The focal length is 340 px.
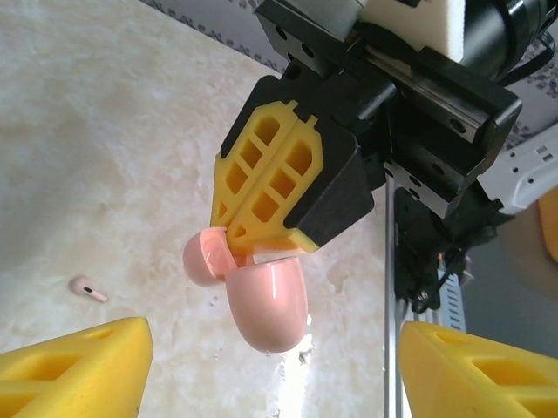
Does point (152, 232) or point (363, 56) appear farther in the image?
point (152, 232)

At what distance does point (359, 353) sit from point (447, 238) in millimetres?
192

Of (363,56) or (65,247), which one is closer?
(363,56)

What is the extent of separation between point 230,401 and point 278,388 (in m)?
0.05

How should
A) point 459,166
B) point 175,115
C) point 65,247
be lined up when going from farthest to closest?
point 175,115
point 65,247
point 459,166

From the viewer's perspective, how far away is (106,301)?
0.32 meters

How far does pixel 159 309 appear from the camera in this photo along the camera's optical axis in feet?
1.09

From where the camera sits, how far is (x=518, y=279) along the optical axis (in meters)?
0.58

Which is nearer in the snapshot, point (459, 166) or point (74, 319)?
point (459, 166)

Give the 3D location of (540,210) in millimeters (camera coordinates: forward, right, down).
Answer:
(712, 561, -3)

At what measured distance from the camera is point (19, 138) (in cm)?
36.5

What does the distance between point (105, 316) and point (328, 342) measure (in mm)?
233

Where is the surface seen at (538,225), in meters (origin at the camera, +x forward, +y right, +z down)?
(0.698, 0.546, 0.029)

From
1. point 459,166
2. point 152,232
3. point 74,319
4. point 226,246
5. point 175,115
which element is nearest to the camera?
point 459,166

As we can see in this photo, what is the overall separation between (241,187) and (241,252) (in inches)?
1.06

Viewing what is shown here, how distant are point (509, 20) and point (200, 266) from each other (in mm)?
138

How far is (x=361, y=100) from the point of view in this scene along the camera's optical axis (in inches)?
4.29

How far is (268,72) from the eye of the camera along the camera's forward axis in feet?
1.98

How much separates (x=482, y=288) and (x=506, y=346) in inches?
21.59

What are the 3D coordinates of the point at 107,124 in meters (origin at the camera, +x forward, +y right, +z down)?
(0.418, -0.203, -0.107)

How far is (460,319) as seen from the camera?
482mm

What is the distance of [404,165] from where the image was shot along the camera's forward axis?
0.465 ft

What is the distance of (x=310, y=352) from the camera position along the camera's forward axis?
1.218ft
